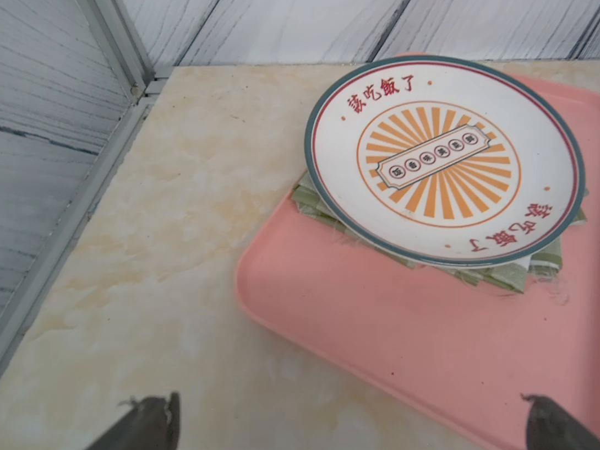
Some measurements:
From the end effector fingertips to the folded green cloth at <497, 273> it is 16.5 cm.
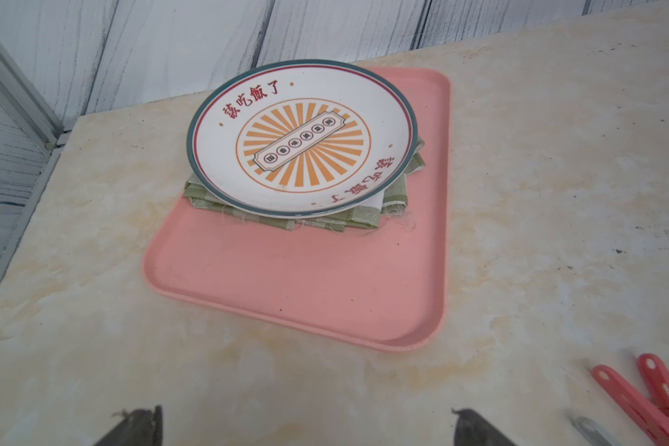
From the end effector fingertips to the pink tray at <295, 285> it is 12.7 cm.
